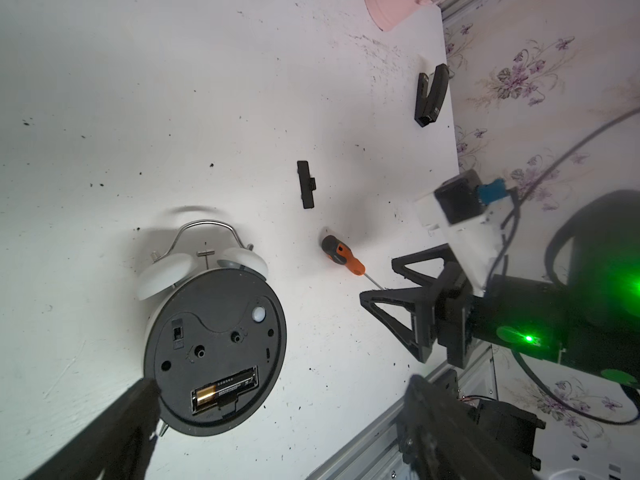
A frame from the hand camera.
Query: In this image, how far are the gripper's fingertips from the screwdriver at [336, 249]? Measure in centimetres.
Result: 24.9 cm
